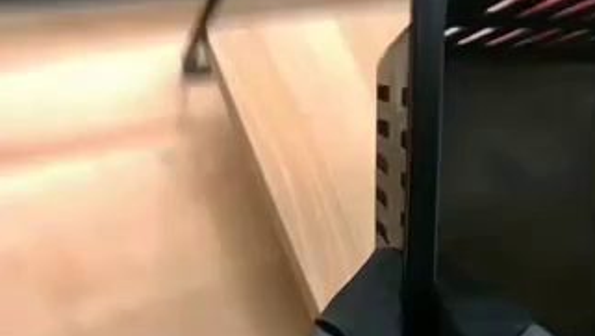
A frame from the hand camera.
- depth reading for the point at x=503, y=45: 15.1 centimeters
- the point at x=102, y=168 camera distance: 33.9 centimeters
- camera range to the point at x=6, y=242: 30.8 centimeters
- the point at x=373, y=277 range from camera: 8.9 centimeters
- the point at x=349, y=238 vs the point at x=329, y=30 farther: the point at x=329, y=30
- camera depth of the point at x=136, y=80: 36.7 centimeters
